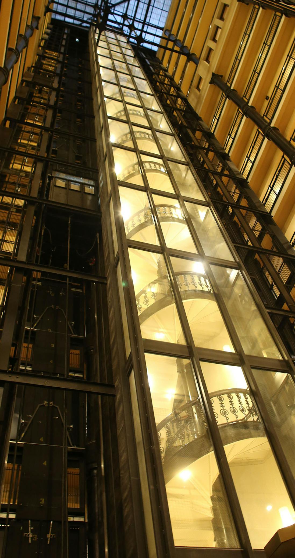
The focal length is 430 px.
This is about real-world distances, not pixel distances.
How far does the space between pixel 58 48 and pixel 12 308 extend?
974 inches

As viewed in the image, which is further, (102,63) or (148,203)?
(102,63)

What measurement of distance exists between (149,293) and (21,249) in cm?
428

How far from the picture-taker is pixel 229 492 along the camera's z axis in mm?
5394

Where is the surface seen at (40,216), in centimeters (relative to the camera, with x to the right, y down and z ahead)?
(-310, -182, 1247)

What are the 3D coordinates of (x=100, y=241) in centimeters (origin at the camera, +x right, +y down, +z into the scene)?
(-160, -126, 1457)

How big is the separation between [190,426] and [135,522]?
1398 mm

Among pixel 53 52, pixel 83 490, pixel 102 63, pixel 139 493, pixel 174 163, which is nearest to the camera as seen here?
pixel 139 493

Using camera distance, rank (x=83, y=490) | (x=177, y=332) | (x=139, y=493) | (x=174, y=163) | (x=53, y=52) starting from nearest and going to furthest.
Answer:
(x=139, y=493), (x=177, y=332), (x=83, y=490), (x=174, y=163), (x=53, y=52)

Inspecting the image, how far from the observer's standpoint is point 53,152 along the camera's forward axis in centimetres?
1855

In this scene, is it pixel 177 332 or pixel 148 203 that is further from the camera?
pixel 148 203

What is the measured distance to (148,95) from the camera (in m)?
21.1

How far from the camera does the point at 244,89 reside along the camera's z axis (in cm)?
2088

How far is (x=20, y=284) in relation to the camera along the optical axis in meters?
9.90

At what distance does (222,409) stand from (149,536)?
1991 millimetres

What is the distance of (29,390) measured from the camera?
11376 mm

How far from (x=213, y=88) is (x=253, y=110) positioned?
591cm

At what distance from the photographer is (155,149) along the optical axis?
603 inches

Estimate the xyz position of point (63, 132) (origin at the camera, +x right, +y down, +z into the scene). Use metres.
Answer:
(-3.30, -5.77, 16.94)

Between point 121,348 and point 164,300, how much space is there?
1.24 meters

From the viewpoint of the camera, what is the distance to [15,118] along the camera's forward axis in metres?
16.8

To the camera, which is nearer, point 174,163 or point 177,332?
point 177,332

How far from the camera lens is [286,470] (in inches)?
237
